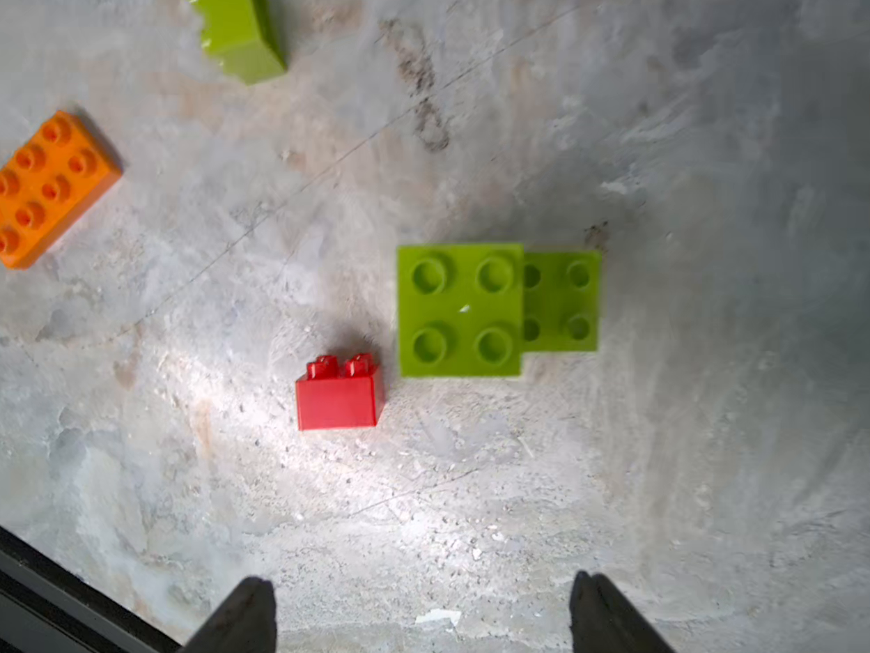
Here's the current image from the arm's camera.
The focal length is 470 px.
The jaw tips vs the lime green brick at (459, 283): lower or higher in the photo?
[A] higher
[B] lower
[B] lower
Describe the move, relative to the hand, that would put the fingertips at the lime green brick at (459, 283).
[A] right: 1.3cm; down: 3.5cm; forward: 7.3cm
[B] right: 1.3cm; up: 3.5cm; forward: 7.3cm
[B] right: 1.3cm; up: 3.5cm; forward: 7.3cm
